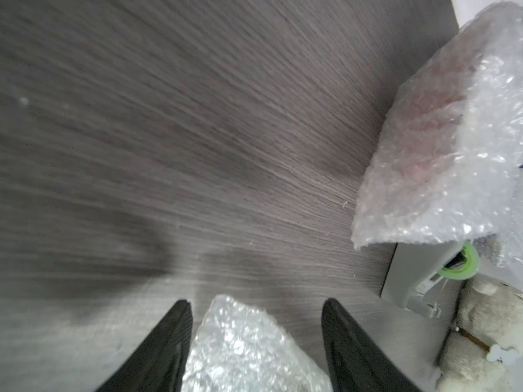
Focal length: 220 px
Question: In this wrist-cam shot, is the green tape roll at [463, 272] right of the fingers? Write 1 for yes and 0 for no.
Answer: 1

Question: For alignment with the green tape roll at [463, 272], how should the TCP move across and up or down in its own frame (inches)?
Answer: right 8.3 inches, then down 3.1 inches

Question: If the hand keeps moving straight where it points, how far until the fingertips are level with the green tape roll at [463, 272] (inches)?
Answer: approx. 3.8 inches

